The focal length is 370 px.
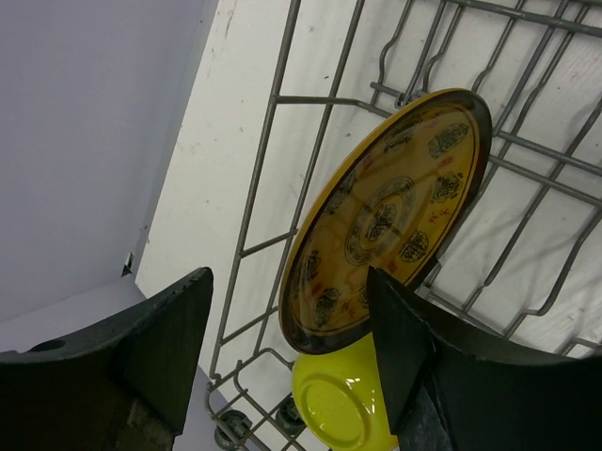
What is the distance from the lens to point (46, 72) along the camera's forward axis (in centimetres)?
28.4

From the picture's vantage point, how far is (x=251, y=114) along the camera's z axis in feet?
1.042

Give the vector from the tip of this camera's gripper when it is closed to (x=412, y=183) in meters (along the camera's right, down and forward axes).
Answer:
(0.063, -0.048, 0.043)

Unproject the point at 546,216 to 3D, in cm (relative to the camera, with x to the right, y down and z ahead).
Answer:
(13.7, -0.7, 20.7)

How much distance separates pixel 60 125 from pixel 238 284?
8.66 inches

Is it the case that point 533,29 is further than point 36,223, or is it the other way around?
point 36,223

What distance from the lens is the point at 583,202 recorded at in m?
0.196

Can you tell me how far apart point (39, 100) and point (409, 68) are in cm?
28.9

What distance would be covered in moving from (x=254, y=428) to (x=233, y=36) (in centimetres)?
33.5

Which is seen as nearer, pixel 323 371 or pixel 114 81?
pixel 323 371

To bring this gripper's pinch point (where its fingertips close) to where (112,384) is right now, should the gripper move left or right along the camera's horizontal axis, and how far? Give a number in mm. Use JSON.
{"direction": "left", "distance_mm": 29}

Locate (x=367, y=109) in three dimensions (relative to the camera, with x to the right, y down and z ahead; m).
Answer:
(0.041, -0.081, 0.250)

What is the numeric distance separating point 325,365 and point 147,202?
0.330 metres

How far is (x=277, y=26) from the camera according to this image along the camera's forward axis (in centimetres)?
28.1

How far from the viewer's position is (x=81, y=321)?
0.490 meters

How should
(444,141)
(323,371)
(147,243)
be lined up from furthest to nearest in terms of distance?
1. (147,243)
2. (323,371)
3. (444,141)

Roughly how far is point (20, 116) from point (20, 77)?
0.033 m

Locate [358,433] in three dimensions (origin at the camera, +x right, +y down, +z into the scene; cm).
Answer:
(3.7, 14.5, 25.6)

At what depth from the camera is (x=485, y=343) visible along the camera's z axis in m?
0.071

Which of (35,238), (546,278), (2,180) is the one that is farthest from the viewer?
(35,238)

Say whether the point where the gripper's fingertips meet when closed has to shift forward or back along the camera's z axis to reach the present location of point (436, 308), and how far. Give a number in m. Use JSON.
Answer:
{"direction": "back", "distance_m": 0.052}

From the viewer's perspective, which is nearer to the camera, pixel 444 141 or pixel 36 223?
pixel 444 141

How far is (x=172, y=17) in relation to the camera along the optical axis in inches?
12.82

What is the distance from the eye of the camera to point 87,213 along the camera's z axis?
0.416 metres

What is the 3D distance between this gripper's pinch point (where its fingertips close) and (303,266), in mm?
13

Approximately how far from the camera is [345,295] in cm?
20.8

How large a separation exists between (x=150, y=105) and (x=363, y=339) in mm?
309
